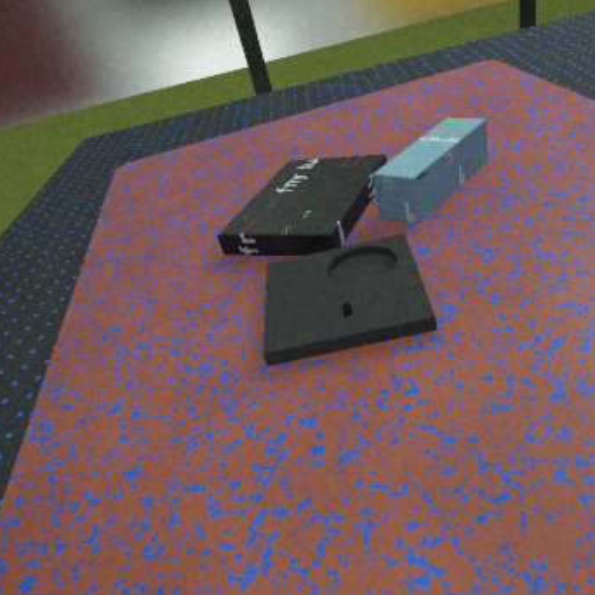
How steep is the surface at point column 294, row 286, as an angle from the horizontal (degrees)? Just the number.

0

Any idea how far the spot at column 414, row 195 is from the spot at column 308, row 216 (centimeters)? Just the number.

7.0

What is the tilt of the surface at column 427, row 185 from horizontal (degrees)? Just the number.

90

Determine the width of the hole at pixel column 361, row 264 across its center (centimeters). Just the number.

4.1

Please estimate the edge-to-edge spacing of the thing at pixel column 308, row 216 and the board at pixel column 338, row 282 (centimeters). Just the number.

0.5

